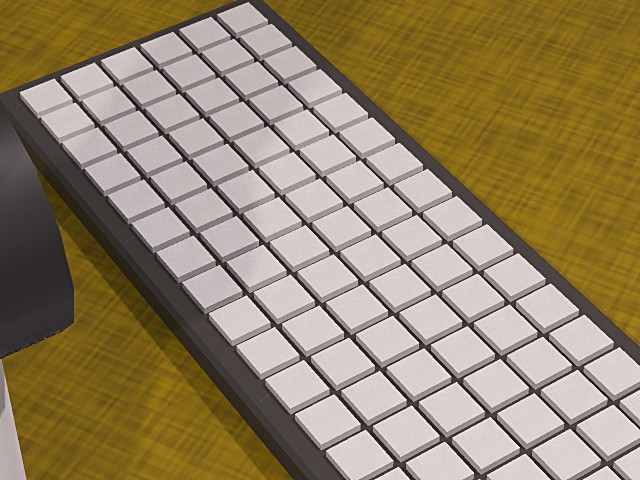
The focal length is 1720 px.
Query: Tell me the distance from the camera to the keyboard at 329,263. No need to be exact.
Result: Depth: 63 centimetres.
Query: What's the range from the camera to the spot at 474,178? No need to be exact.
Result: It's about 70 centimetres away.
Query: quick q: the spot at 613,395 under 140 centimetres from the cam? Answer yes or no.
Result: Yes
